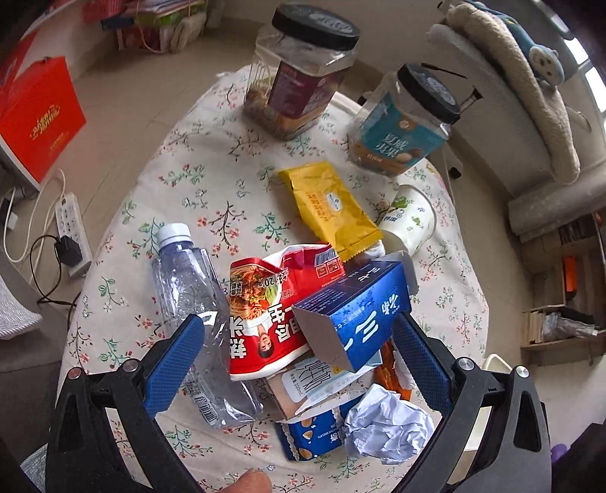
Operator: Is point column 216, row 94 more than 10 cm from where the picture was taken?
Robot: Yes
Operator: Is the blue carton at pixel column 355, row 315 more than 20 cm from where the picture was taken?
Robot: No
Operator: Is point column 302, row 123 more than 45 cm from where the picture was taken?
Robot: No
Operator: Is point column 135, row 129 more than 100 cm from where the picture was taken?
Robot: No
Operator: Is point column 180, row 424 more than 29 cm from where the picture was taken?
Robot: No
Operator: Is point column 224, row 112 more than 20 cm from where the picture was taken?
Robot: Yes
